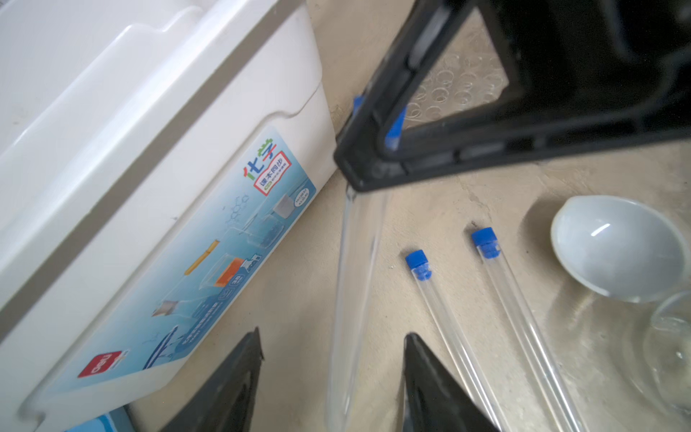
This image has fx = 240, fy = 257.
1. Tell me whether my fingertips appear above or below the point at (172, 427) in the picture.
The fingertips appear above the point at (172, 427) in the picture.
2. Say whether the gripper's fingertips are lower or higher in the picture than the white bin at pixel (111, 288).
In the picture, the gripper's fingertips appear lower than the white bin at pixel (111, 288).
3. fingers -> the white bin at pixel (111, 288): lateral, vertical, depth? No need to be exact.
Travel 107 mm to the left, 1 mm up and 30 mm forward.
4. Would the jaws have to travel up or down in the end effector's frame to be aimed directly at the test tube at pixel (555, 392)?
In gripper coordinates, the vertical direction toward the test tube at pixel (555, 392) is down.
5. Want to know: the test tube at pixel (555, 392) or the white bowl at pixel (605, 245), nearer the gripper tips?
I'd say the test tube.
